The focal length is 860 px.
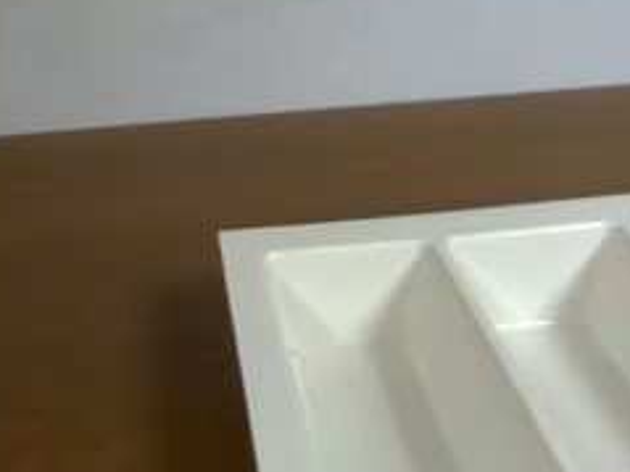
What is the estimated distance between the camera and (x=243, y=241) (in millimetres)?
383

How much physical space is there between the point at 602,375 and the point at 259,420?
0.168m

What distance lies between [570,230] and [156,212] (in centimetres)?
23.0

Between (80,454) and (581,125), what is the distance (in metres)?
0.409

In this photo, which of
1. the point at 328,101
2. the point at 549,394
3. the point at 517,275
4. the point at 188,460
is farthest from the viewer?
the point at 328,101

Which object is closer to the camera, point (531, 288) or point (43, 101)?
point (531, 288)

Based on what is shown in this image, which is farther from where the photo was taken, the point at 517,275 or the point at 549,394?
the point at 517,275

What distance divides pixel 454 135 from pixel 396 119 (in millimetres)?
45

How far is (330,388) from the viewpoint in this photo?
0.372 meters

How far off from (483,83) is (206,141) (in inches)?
8.17

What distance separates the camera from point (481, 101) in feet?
2.083

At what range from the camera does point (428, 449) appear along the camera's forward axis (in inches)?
13.53

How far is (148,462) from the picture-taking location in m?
0.328

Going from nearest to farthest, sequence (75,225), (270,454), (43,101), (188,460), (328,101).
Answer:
(270,454), (188,460), (75,225), (43,101), (328,101)

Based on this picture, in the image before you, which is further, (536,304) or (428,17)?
(428,17)

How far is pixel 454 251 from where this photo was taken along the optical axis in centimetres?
38.6

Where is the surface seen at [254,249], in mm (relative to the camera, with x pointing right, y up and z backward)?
(-28, -6, -379)

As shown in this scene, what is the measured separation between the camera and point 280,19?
592 millimetres

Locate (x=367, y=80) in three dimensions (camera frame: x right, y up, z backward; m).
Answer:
(0.035, 0.111, -0.625)

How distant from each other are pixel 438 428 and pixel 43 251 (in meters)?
0.236

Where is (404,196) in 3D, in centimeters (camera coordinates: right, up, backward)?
(5.0, 2.3, -51.4)

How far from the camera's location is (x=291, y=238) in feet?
1.254

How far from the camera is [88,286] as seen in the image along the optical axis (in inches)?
17.01
